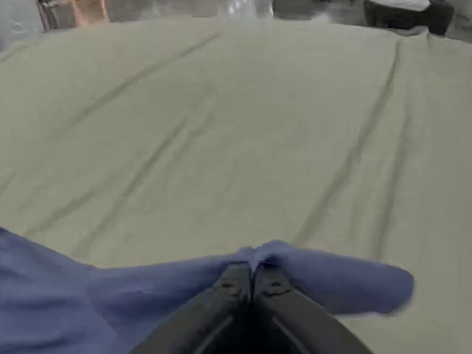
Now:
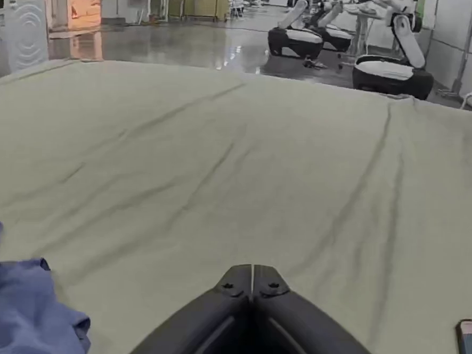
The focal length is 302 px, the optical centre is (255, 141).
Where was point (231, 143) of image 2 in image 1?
[185, 119]
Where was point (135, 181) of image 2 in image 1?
[65, 187]
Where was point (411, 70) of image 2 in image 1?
out of view
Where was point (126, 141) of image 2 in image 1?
[70, 131]
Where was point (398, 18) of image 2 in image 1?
out of view
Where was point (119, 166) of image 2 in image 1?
[55, 167]
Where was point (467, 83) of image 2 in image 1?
out of view
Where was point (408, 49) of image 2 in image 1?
out of view
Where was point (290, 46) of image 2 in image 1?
out of view
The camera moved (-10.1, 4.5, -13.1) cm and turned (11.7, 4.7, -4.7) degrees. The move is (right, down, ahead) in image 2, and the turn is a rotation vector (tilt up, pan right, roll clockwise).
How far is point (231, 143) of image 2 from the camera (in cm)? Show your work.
In image 1: (185, 119)
Lens distortion: small
Corrected for the turn = (185, 119) rotated by (-11.7, -4.7, 4.7) degrees = (157, 174)
Shift in x = 157 - 231 = -74 px
Pixels from centre = 157 - 255 = -98 px
Depth = (focal length * move right - pixels from centre * move ahead) / shift = (302 * (-10.1) - (-98) * (-13.1)) / (-74) = (-3050.2 - 1283.8) / (-74) = -4334 / (-74) = 58.6 cm
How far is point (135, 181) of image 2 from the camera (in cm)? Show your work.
In image 1: (65, 187)
Lens distortion: too large to triangulate
Depth by eye: about 44.1 cm
